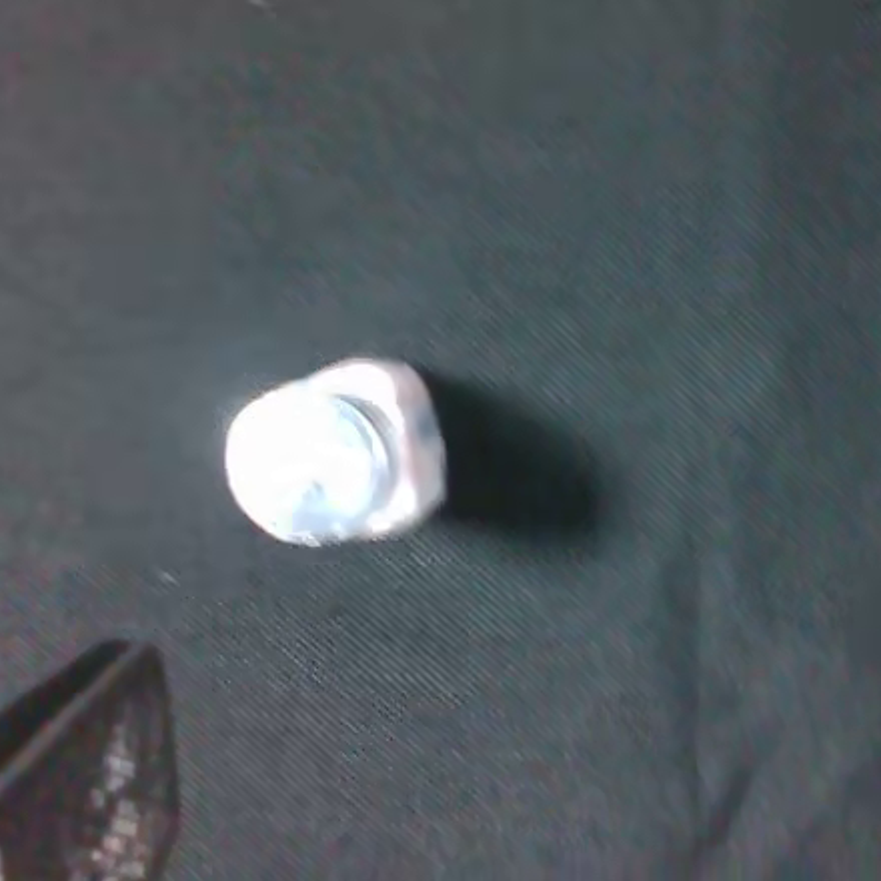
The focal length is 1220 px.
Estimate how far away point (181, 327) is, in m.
0.33
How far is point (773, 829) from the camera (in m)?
0.34
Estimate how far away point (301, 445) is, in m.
0.25
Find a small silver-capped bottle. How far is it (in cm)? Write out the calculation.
Location: (337, 455)
Edges: (311, 374), (357, 540)
Size in pixels = √((357 − 311)² + (540 − 374)²) = 172 px
Real size ≈ 3.7 cm
Distance = focal length × real size ÷ size in pixels = 1220 × 3.7 ÷ 172 = 26.2 cm
